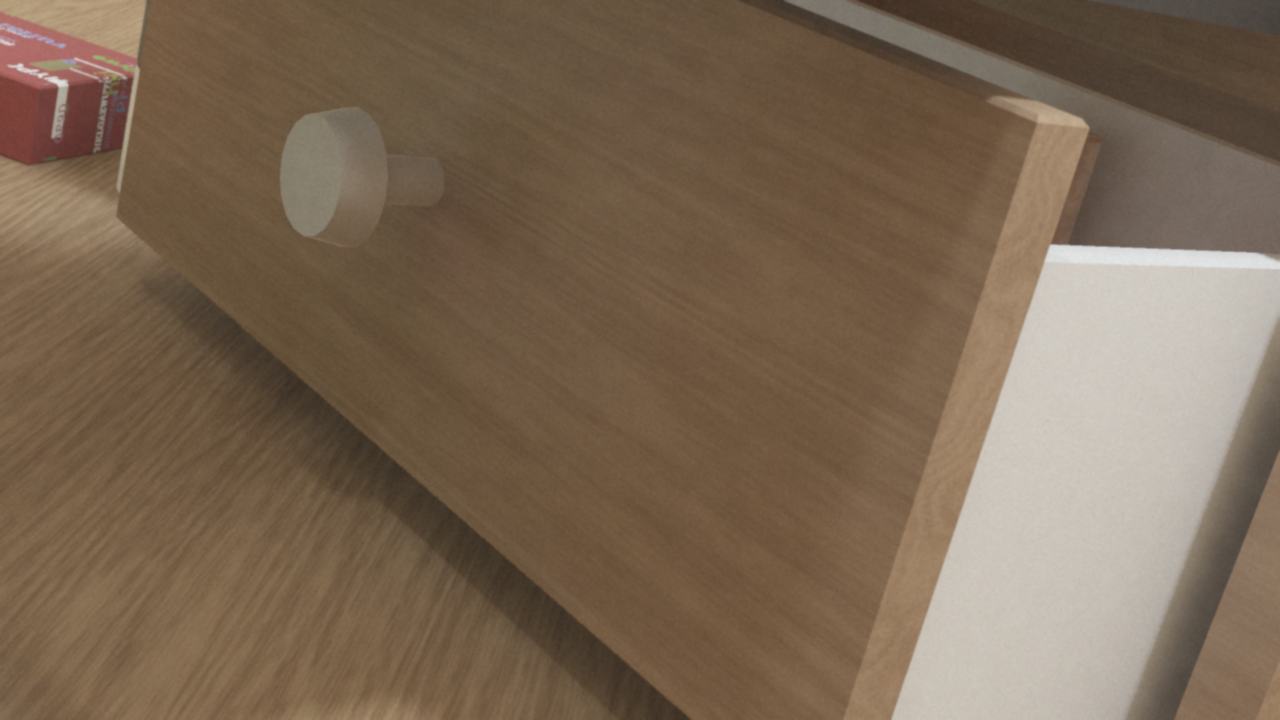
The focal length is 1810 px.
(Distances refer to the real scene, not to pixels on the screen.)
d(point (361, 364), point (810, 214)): 139 mm.
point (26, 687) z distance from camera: 300 mm.
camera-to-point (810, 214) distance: 288 mm.
